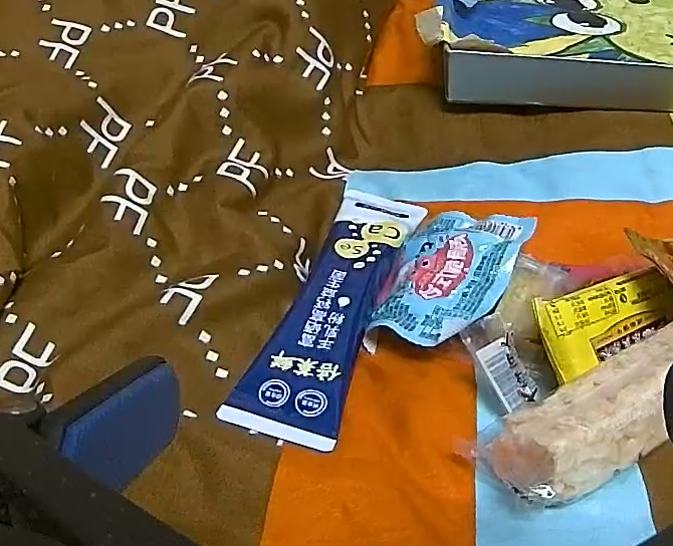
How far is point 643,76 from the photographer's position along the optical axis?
40.9 centimetres

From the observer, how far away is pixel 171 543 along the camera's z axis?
0.070m

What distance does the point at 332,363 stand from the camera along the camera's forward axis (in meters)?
0.293

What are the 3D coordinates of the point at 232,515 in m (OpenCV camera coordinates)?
(-0.034, 0.078, 0.232)

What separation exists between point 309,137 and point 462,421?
201mm

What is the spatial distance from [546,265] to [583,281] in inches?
0.75

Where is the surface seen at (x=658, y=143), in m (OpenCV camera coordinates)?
(0.189, -0.074, 0.408)

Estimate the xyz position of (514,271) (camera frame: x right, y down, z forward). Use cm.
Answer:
(8.2, 0.0, 34.2)

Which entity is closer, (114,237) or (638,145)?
(114,237)

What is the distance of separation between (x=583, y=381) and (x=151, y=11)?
0.323 metres

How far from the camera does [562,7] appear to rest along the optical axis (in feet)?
1.792

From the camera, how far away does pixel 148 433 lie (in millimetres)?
129

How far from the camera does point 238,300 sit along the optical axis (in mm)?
313

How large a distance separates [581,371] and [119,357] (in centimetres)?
17.8

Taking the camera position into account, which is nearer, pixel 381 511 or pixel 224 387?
pixel 381 511

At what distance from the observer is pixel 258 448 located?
0.255m

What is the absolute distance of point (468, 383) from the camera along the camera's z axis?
1.002ft

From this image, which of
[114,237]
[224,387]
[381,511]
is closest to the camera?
[381,511]

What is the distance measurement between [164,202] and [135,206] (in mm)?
18

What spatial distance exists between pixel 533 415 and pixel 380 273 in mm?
116

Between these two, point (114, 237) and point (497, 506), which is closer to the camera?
point (497, 506)

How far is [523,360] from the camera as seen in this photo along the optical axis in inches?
11.60

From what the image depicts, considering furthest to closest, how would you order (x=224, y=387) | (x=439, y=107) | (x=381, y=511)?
(x=439, y=107), (x=224, y=387), (x=381, y=511)
